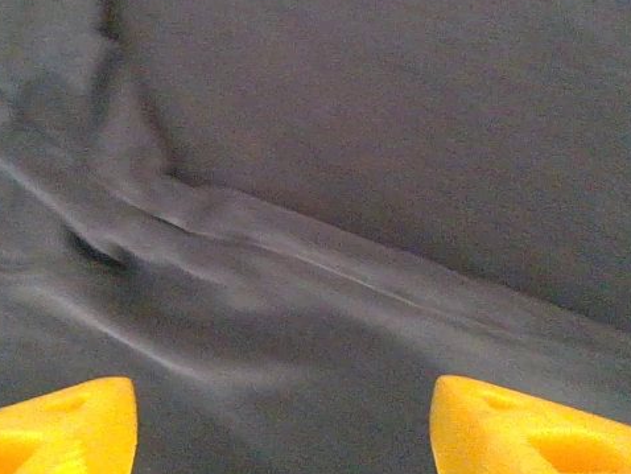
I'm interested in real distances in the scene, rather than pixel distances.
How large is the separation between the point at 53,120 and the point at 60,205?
0.036 metres

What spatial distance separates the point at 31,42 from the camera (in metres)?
0.209

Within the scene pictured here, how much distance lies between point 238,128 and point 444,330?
0.100m

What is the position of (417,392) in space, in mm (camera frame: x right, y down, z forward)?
(32, 49, 168)

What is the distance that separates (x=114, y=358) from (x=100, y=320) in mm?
15

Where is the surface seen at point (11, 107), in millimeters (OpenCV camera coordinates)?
(-130, -55, 208)

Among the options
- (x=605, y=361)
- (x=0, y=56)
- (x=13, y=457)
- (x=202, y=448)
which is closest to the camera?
(x=13, y=457)

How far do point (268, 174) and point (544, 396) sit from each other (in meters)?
0.112

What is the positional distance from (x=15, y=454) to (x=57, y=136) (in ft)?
0.535

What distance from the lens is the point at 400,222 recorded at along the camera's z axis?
173 millimetres

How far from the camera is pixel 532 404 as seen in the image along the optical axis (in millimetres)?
82

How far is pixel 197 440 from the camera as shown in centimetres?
18.1

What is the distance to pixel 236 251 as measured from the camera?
18.3 centimetres

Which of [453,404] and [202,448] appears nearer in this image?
[453,404]

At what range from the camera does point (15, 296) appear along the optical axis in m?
0.201

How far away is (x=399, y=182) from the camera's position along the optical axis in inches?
6.88

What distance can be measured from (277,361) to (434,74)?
0.111 metres

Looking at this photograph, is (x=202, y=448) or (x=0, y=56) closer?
(x=202, y=448)

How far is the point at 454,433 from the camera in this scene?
86 millimetres

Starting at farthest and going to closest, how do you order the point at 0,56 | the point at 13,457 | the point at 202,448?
the point at 0,56, the point at 202,448, the point at 13,457

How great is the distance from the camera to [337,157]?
0.179m

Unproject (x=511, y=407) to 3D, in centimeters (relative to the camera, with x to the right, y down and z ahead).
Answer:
(2.9, 2.5, 8.1)

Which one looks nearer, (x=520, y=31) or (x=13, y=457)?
(x=13, y=457)
